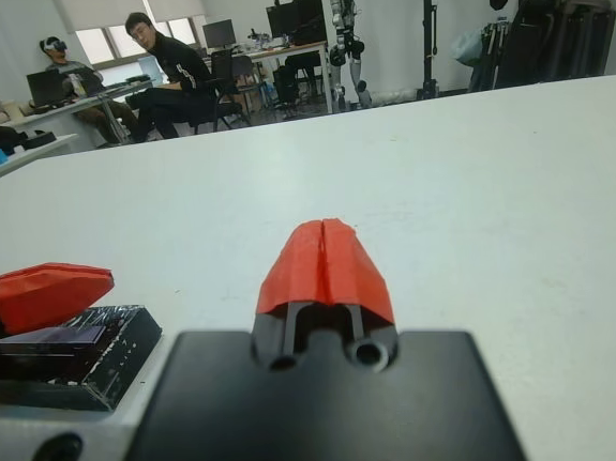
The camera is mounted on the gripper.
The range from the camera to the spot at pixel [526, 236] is 8.4 in.
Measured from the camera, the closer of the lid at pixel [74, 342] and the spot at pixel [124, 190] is the lid at pixel [74, 342].
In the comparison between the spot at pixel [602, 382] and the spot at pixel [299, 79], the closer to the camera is the spot at pixel [602, 382].
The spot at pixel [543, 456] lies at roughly 4.1 in from the camera.
